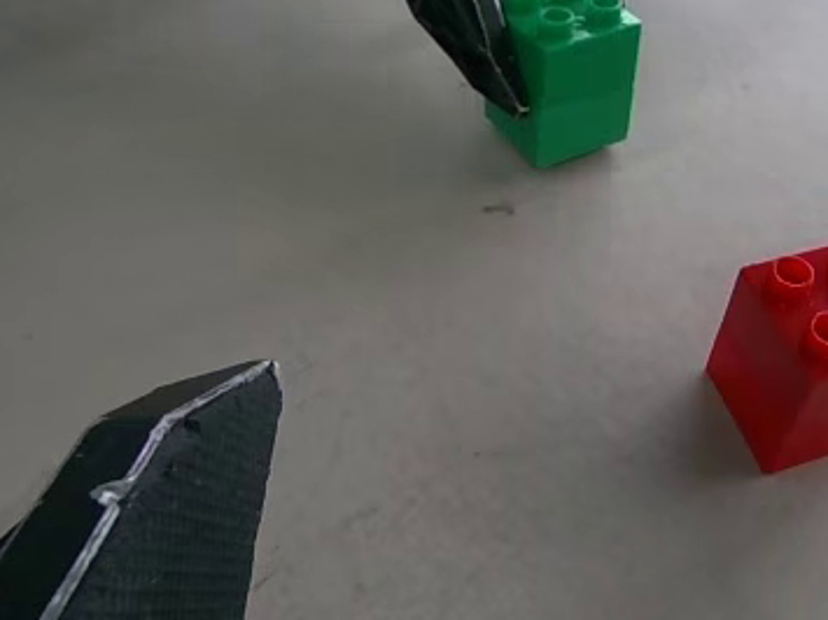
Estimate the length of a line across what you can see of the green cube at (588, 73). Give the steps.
True size ~ 3.3 cm
Endpoints: (518, 63), (636, 81)
Apparent size = sqrt((636 - 518)**2 + (81 - 63)**2) = 119 px
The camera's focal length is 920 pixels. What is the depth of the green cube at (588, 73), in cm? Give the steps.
Distance = focal length * true size / apparent size = 920 * 3.3 / 119 = 25.5 cm
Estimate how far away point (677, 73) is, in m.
0.292
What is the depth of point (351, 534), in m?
0.186
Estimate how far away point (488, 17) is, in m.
0.240
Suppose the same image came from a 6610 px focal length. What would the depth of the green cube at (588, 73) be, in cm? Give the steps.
Distance = focal length * true size / apparent size = 6610 * 3.3 / 119 = 183.3 cm
